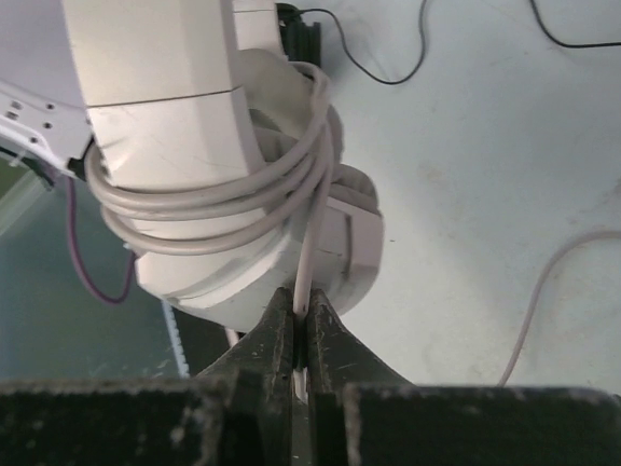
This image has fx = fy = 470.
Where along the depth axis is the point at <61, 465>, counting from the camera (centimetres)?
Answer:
3.1 centimeters
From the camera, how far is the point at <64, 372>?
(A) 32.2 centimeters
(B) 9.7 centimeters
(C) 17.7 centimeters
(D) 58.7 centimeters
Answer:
(D)
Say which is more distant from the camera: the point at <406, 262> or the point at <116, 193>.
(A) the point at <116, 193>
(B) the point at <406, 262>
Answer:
(B)
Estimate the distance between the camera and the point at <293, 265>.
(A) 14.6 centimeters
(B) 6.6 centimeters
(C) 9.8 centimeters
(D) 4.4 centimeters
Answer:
(A)
